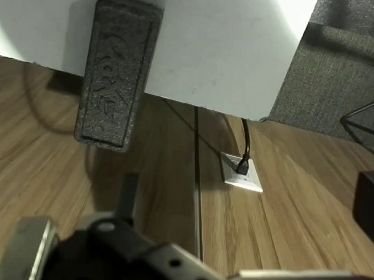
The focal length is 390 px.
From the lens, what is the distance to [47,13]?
0.322m

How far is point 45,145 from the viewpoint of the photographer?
28.76 inches

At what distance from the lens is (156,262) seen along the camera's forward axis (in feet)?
0.293

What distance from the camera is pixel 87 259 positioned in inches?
4.37

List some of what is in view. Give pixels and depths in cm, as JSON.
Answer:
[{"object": "white tray", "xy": [224, 40], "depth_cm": 32.5}, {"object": "black plug", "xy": [242, 169], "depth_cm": 85.2}]

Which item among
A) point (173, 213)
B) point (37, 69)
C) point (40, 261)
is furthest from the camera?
point (37, 69)

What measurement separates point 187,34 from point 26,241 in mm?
254

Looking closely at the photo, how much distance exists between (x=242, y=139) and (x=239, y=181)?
252mm

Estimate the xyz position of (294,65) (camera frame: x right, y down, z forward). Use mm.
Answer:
(339, -237, 1249)

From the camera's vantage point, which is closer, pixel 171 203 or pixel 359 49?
pixel 171 203

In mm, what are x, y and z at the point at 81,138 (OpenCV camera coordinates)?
(-92, -1, 339)

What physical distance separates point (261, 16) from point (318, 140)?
98.4 centimetres

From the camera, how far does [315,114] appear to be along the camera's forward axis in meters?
1.307

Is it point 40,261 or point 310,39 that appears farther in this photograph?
point 310,39

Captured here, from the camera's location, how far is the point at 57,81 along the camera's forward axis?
106.2 centimetres

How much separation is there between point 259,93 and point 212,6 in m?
0.082

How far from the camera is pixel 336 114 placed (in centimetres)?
130.7

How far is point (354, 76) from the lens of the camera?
4.147 ft
